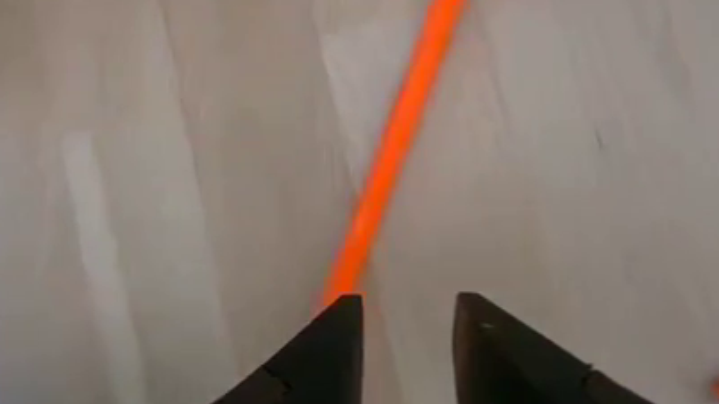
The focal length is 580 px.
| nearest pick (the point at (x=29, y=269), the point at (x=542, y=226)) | The point at (x=542, y=226). |
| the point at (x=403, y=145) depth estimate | 16.5 cm. |
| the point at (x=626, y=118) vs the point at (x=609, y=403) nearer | The point at (x=609, y=403). |
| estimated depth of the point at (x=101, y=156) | 18.7 cm. |
